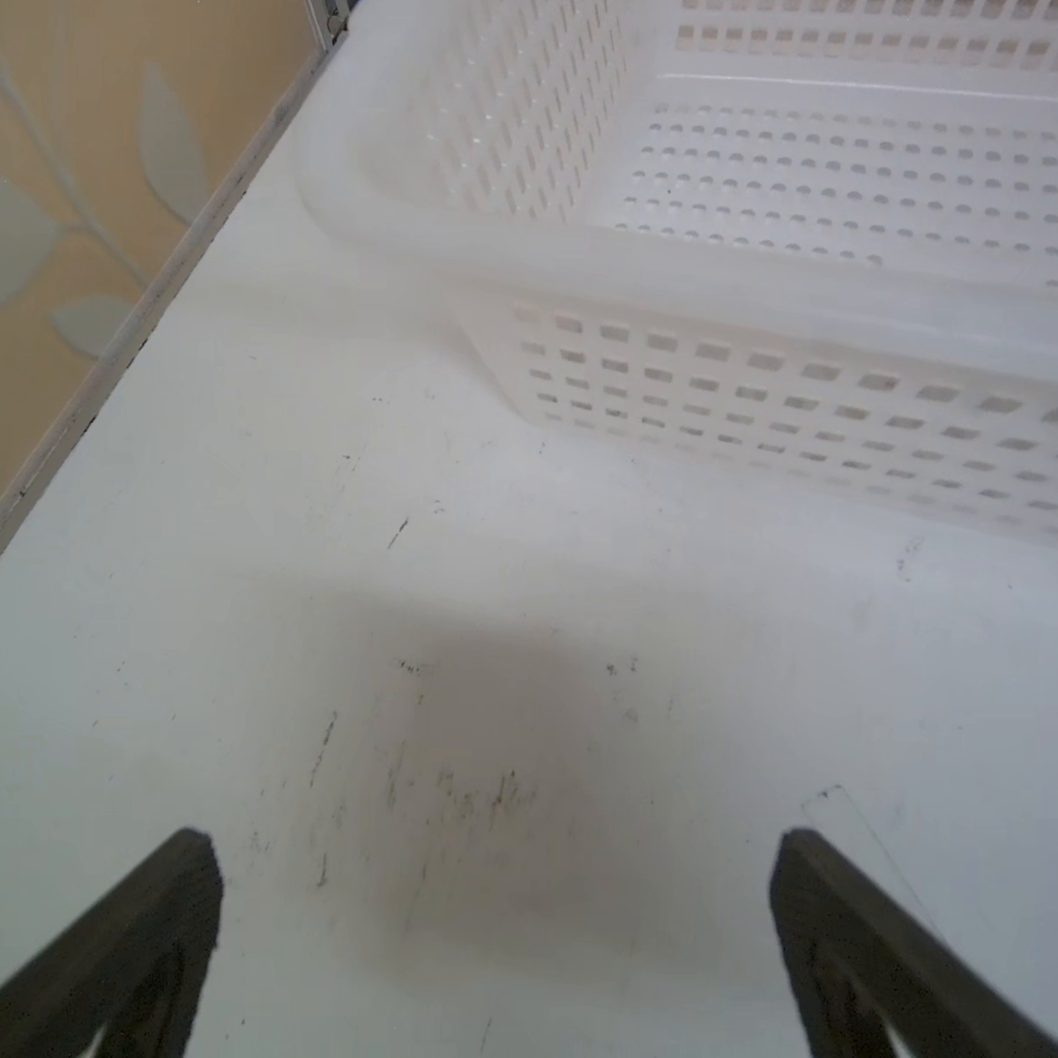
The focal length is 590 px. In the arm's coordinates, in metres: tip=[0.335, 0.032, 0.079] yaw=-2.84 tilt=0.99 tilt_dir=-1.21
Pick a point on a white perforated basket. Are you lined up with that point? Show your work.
White perforated basket: pixel (931, 255)
Spot straight below the gripper: (516, 877)
Gap right in the image ≈ 0.149 m
Gap up in the image ≈ 0.173 m
Image right, in the arm's axes = (cos(yaw), sin(yaw)) = (cos(-2.84), sin(-2.84)) = (-0.955, -0.297)
Image up, in the arm's axes = (-sin(yaw), cos(yaw)) = (0.297, -0.955)
Move = gap right × image right + gap up × image up = 0.149 × (-0.955, -0.297) + 0.173 × (0.297, -0.955) = (-0.091, -0.209) m
New position = tip + move = (0.335, 0.032) + (-0.091, -0.209) = (0.244, -0.177) m
Distance to move = √((-0.091)² + (-0.209)²) = 0.228 m
Lined up (within 0.02 m)? 0.228 ≥ 0.02, so no
